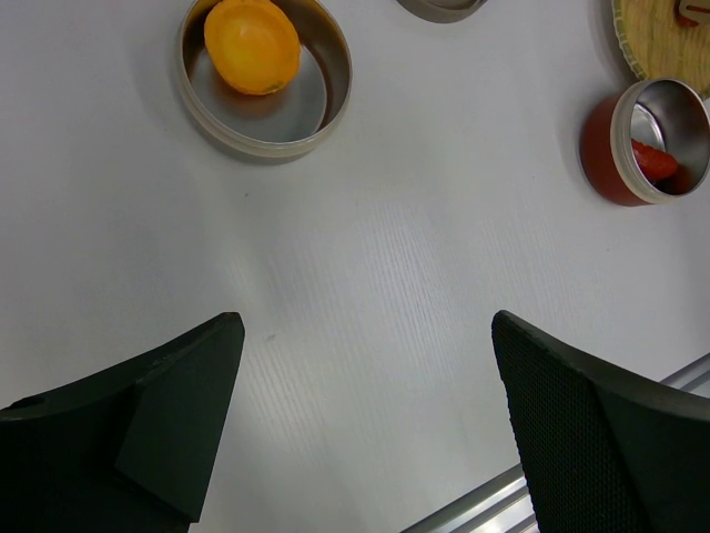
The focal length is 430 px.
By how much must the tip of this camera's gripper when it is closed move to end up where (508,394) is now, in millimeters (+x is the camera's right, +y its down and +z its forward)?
(45, 20, -16)

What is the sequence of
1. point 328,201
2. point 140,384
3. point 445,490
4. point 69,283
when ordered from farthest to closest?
1. point 445,490
2. point 328,201
3. point 69,283
4. point 140,384

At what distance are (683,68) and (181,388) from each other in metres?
0.581

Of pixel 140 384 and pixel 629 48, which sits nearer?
pixel 140 384

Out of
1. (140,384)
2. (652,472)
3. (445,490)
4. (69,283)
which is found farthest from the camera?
(445,490)

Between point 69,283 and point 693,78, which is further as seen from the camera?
point 693,78

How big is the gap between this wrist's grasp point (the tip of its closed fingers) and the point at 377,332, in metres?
0.206

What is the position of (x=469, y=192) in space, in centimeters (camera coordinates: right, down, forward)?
(9.6, -6.6, 38.2)

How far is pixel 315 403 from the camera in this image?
13.16 inches

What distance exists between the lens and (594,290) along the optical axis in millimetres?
428

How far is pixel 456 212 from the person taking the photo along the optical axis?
1.238 feet

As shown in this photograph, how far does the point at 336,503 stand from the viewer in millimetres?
339

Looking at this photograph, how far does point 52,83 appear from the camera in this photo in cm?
27.9

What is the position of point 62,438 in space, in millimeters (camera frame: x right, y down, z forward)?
(-44, 25, 64)

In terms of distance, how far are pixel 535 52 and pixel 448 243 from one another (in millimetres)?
207

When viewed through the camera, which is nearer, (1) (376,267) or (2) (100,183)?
(2) (100,183)

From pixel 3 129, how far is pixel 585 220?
1.557 ft

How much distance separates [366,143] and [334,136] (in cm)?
2.7

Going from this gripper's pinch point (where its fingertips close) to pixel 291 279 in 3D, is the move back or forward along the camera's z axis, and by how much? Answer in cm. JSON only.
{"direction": "forward", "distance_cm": 18.0}

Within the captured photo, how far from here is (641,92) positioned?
0.408m

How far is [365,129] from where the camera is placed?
1.150ft

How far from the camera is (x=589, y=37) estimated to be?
1.410 feet

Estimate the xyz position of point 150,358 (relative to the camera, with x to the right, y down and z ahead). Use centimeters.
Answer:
(-5.0, 2.1, 10.1)

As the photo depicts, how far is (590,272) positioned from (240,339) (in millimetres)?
387

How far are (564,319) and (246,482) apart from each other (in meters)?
0.316

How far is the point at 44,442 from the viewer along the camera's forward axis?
0.060m

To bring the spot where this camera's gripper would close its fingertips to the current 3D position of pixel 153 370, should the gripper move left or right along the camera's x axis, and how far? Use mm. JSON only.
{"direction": "left", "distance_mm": 46}
